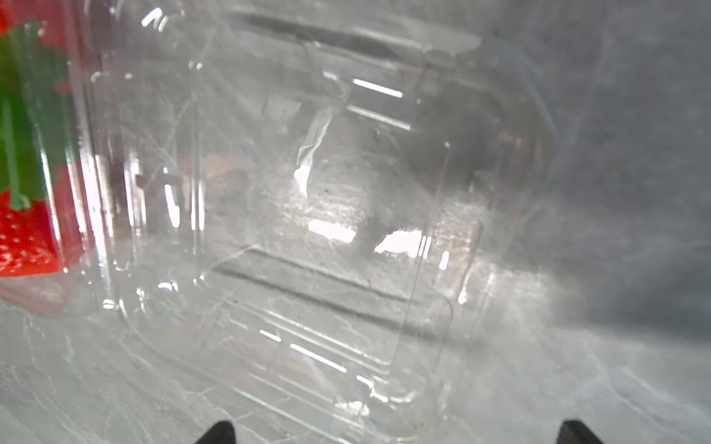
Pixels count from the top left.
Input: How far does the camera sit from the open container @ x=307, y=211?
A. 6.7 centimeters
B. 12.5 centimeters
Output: B
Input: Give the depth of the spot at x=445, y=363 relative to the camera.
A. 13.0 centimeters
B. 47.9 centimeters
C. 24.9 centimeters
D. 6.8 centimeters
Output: A
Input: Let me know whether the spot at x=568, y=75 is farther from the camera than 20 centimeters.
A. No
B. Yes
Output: A
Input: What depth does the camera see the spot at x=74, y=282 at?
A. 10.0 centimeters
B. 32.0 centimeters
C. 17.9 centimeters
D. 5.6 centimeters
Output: C
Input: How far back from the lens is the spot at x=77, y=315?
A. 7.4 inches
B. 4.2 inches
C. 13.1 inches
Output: A
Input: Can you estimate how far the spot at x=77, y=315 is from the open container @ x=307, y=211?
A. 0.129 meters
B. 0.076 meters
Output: A
